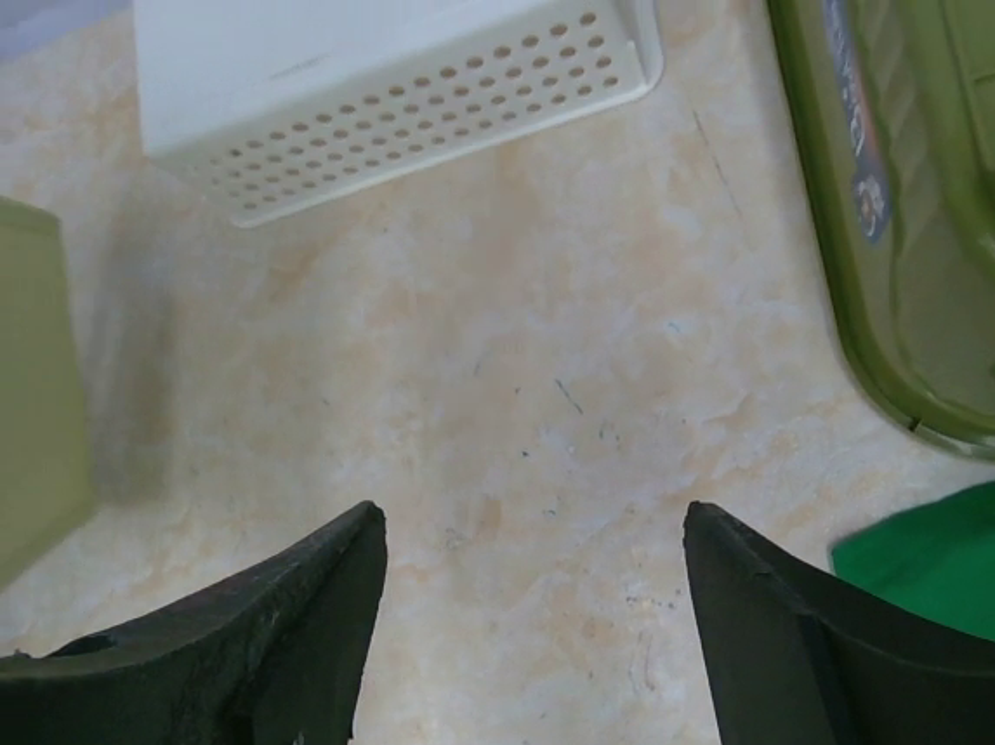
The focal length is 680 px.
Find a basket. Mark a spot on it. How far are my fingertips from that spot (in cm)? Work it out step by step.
Where the fingertips would meet: pixel (538, 515), depth ~ 14.9 cm
Basket: pixel (283, 108), depth ~ 34.8 cm
Forward = object depth - fingertip depth = 34.8 - 14.9 = 19.9 cm
Right of the fingertips ~ -13.7 cm
Down from the fingertips ~ -18.2 cm
Distance = sqrt(forward**2 + right**2 + down**2) = sqrt(19.9**2 + (-13.7)**2 + (-18.2)**2) = 30.2 cm
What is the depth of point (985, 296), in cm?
19.2
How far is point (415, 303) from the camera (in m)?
0.401
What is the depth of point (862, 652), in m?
0.070
